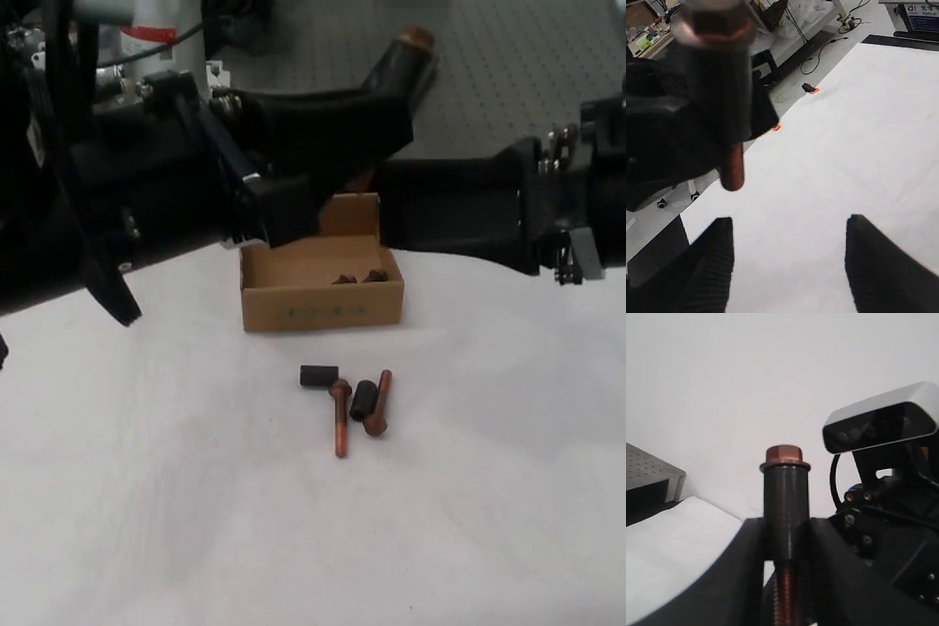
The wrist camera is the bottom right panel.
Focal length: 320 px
> am i right that pixel 824,405 is further from camera than the copper bolt near 783,458
yes
> I need the actual distance from the copper bolt near 783,458 to pixel 696,512, not the on-screen one. Write numbers in words.
sixty-nine centimetres
> For the log: distance between the black sleeve near 786,502 and pixel 707,579? Write numbers in words.
five centimetres
> Does the gap between the lens and the black sleeve near 786,502 exceed 7 centimetres?
yes
> Nearer to camera: pixel 721,600, or pixel 696,512?
pixel 721,600
